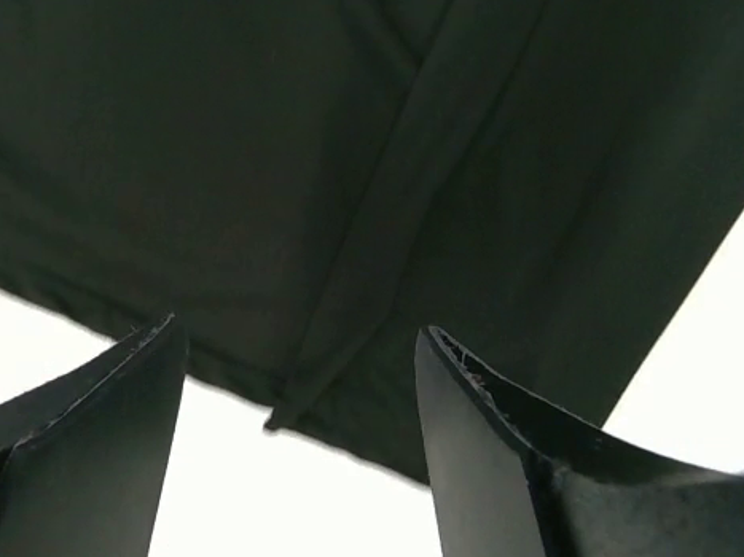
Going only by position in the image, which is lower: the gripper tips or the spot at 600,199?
The gripper tips
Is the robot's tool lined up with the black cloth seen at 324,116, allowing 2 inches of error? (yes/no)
Yes
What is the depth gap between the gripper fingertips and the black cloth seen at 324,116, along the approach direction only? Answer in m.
0.113 metres
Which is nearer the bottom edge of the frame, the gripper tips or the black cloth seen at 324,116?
The gripper tips
